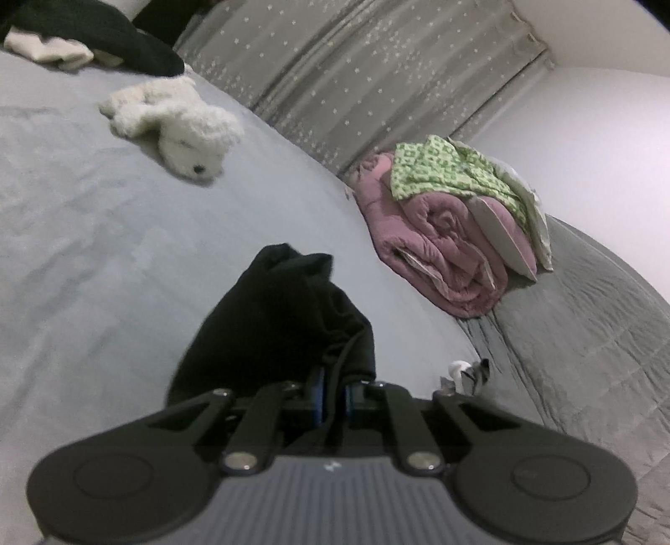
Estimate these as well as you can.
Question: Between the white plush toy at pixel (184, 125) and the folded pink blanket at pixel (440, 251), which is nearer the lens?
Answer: the white plush toy

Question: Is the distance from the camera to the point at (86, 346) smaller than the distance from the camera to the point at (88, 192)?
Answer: yes

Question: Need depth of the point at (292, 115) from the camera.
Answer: about 201.4 cm

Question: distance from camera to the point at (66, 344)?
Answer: about 15.4 cm

